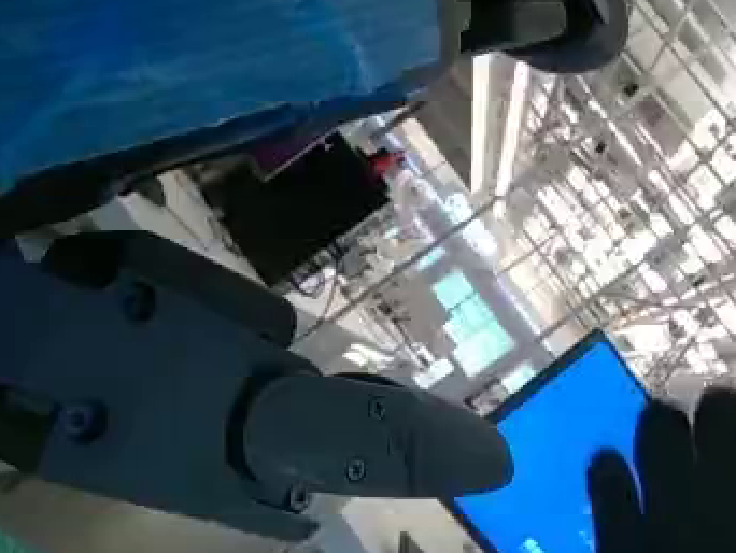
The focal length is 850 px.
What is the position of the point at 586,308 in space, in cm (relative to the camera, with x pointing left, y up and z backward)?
(-155.1, -23.0, -586.8)

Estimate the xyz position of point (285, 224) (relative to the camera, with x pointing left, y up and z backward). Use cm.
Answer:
(16.2, 10.2, -172.4)

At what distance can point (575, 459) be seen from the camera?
109.5 centimetres

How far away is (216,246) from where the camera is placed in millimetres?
1563

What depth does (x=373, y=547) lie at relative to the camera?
3.428 ft

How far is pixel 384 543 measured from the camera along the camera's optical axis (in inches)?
43.13

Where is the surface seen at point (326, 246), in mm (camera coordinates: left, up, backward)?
(80, 59, -1722)

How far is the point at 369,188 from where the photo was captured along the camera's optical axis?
1.738 metres

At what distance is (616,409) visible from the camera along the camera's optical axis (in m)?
1.093

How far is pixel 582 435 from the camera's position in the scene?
3.585 feet

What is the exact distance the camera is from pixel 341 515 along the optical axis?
1.030 meters

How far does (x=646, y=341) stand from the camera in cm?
586.1
